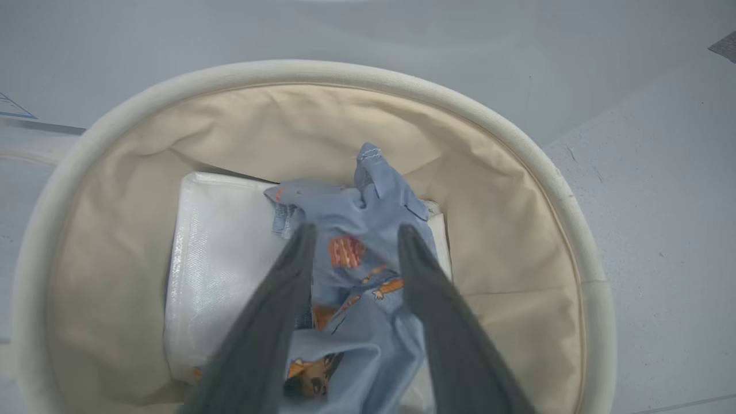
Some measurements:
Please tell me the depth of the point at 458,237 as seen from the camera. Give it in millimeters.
Maybe 231 millimeters.
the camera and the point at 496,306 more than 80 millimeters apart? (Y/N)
Y
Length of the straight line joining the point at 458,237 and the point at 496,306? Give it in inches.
Close to 2.3 inches.
